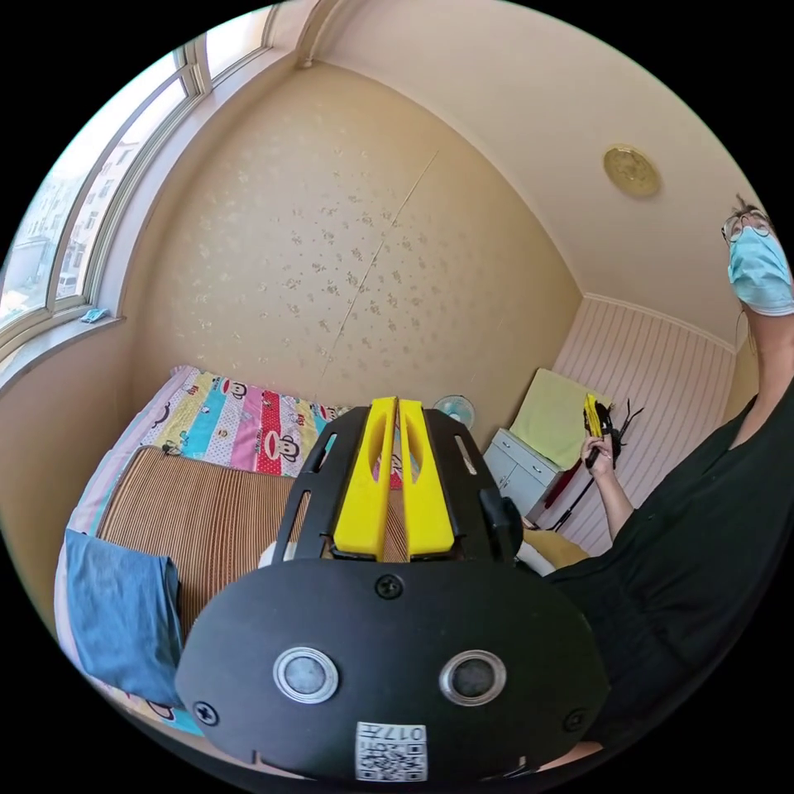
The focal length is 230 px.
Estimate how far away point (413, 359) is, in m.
2.120
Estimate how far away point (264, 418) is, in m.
1.333
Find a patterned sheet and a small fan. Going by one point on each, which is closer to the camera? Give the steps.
Patterned sheet: at (199, 414), depth: about 101.1 cm
Small fan: at (456, 406), depth: about 209.6 cm
Comparison: 101.1 < 209.6
Closer: patterned sheet
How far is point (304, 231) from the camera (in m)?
1.273
